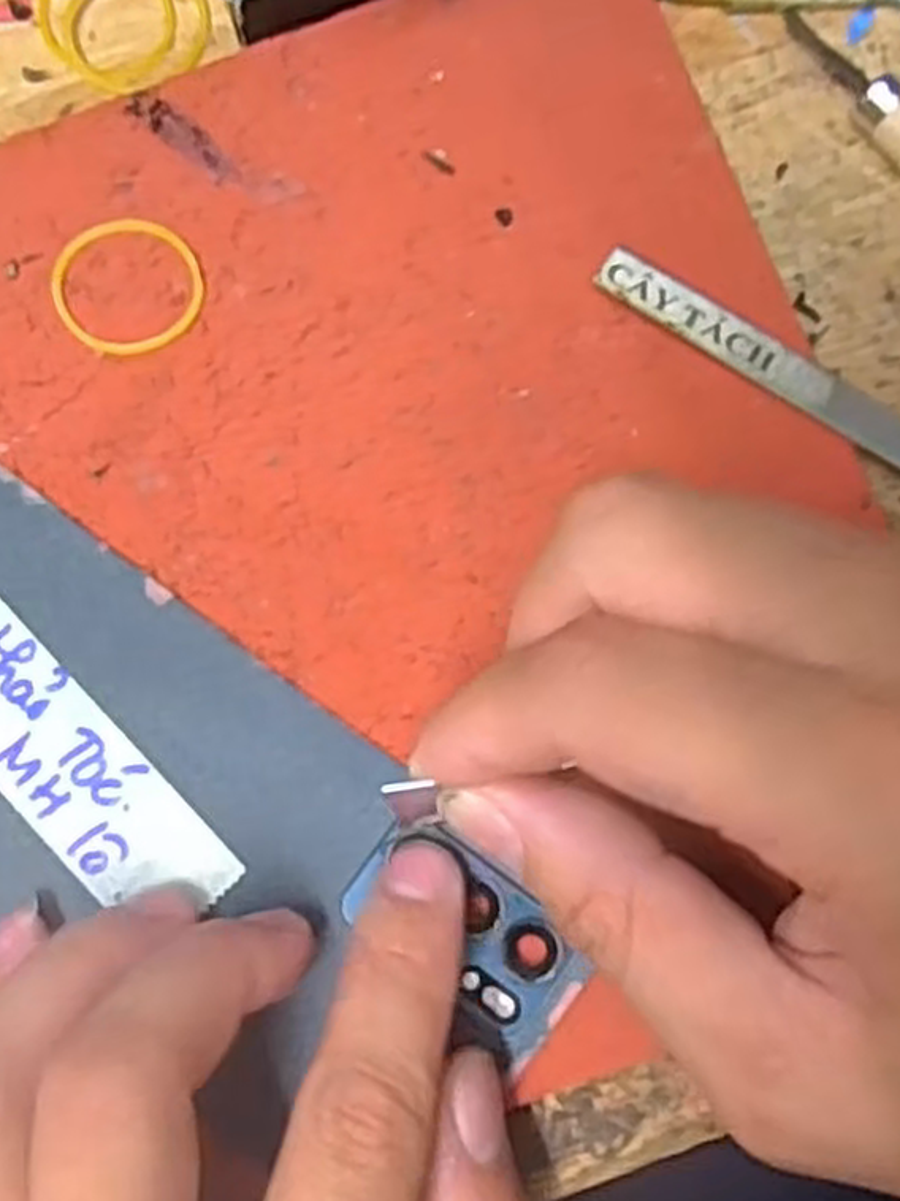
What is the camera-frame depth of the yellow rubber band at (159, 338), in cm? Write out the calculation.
Edges: (48, 288), (208, 288)
Physical span across the line of sight ≈ 3.0 cm
Span in the image = 208 − 48 = 160 px
Focal length ≈ 1160 px
Distance = focal length × physical span ÷ span in the image = 1160 × 3.0 ÷ 160 = 21.8 cm
